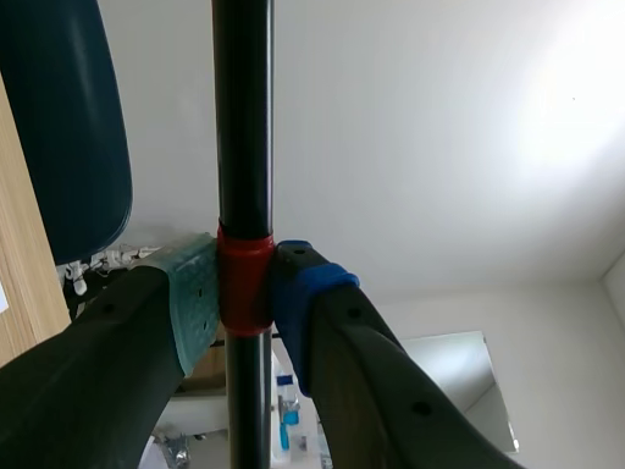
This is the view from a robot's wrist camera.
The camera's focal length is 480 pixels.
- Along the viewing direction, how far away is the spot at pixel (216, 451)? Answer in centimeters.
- 238 centimeters.
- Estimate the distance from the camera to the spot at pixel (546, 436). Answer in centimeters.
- 230 centimeters.
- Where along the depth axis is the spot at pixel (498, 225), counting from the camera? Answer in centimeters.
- 217 centimeters.
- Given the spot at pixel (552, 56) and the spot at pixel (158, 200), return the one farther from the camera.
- The spot at pixel (158, 200).
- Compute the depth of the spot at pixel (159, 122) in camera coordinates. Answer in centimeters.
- 153 centimeters.
